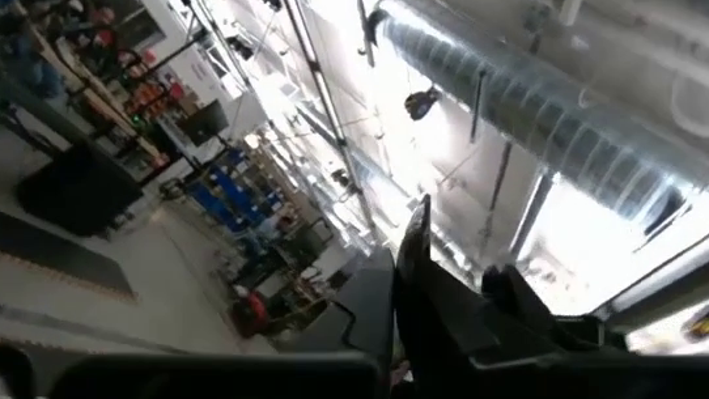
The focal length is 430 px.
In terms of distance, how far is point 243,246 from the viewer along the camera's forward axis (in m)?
5.969

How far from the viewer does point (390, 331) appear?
0.218ft

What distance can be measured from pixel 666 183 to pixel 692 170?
127 millimetres

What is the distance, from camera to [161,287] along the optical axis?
4.234 meters

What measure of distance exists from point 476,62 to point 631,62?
897mm

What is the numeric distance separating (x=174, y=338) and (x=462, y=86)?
3088 mm

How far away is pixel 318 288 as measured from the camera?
230.15 inches

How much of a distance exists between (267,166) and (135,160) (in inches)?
82.11

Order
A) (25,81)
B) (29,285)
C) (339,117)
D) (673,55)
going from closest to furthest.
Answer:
(673,55) → (29,285) → (25,81) → (339,117)

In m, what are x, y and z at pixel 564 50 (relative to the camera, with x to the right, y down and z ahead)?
(1.297, -0.921, 2.573)

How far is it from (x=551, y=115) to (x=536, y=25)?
62.8 centimetres

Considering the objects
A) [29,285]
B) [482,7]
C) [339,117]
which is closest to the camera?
[29,285]

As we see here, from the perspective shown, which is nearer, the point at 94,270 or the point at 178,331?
the point at 94,270

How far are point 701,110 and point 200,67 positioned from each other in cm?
454.2

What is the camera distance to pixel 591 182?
98.39 inches

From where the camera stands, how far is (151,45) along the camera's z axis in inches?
168.79

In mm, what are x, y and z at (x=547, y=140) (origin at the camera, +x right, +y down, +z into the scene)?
(1197, -365, 2599)

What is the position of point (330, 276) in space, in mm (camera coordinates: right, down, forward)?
(-336, 1073, 5918)

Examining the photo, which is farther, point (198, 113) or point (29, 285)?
point (198, 113)

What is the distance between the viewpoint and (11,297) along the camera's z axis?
2251 mm

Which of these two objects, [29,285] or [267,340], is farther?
[267,340]

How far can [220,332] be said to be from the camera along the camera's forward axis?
4.745 m

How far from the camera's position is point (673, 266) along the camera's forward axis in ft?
6.082
